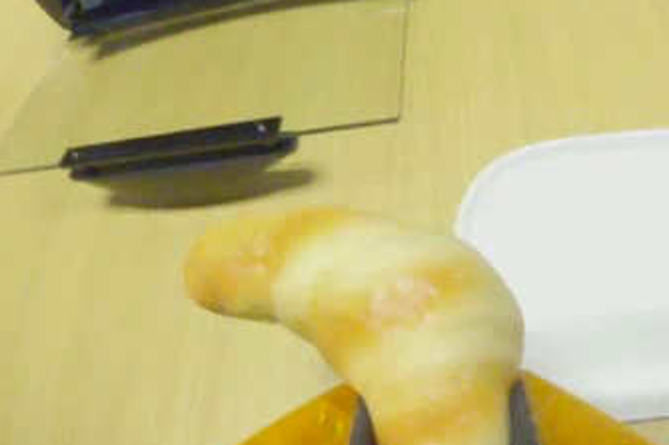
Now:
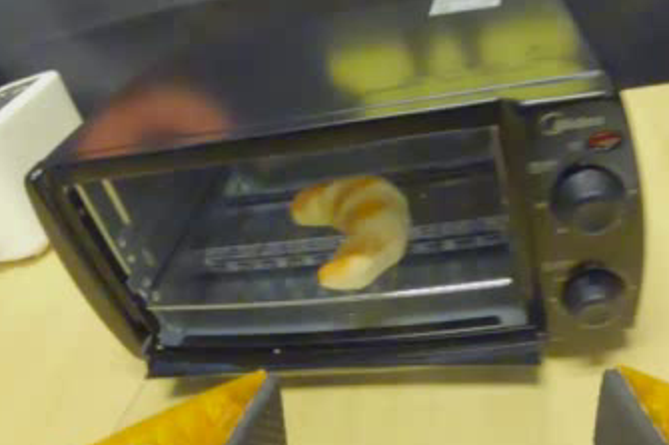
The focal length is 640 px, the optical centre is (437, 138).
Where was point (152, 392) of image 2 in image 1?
[77, 60]
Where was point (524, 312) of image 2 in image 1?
out of view
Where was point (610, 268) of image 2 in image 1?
out of view
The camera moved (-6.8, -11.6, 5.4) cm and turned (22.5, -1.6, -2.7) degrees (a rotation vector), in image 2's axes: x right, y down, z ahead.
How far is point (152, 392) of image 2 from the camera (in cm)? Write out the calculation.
Match in image 1: (77, 60)
Lens distortion: too large to triangulate
Estimated depth ≈ 39.6 cm
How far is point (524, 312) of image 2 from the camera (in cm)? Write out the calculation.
Match in image 1: out of view, so can't triangulate
Estimated depth ≈ 38.7 cm
